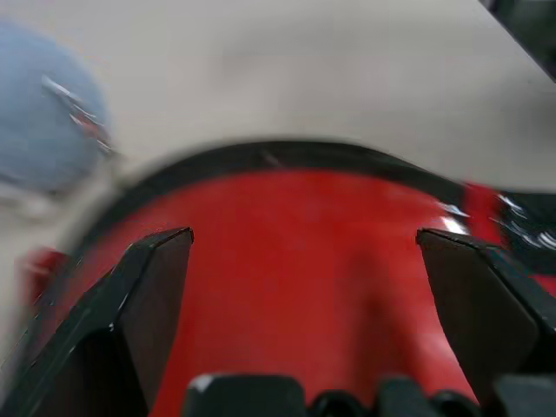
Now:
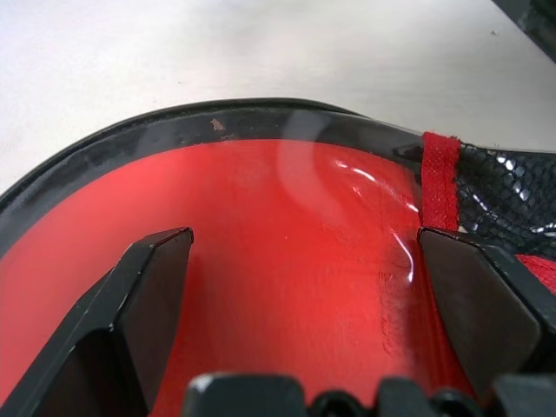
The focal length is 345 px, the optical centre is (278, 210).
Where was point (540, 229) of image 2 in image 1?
out of view
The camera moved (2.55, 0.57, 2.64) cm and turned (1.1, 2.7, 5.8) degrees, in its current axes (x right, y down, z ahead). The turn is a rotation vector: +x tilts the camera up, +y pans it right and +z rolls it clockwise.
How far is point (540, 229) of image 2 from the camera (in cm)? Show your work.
In image 1: out of view, so can't triangulate
Depth ~ 10.1 cm
